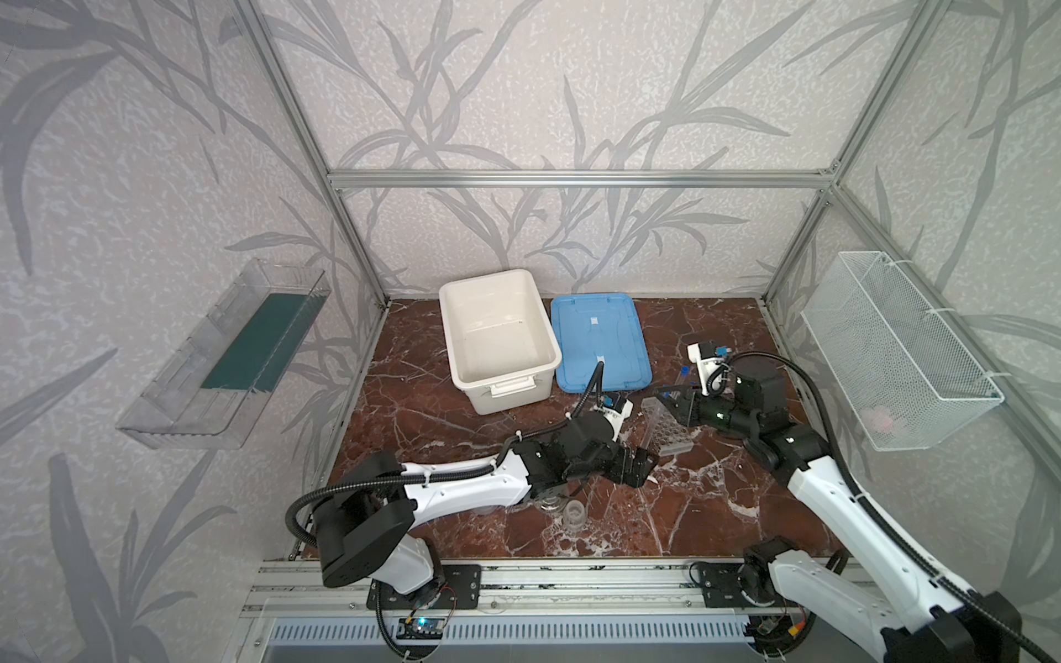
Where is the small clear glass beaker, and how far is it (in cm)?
(574, 521), 82.4 cm
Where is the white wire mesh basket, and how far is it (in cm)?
(907, 374), 64.5 cm
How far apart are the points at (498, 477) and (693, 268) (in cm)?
91.1
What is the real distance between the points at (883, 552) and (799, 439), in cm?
15.0
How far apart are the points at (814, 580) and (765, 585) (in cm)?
10.7
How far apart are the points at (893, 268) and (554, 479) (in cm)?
75.8
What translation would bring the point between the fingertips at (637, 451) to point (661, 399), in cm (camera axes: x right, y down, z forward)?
3.7, -10.4, -2.8
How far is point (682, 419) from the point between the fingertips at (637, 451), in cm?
14.4
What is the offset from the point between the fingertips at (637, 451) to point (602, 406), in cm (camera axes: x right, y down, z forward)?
-7.8, -10.0, -7.9
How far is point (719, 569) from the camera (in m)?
0.76
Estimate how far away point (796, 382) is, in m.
1.07
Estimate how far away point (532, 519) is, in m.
0.83
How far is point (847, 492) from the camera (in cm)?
49.3
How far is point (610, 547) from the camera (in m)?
0.80
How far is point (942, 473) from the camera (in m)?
0.73
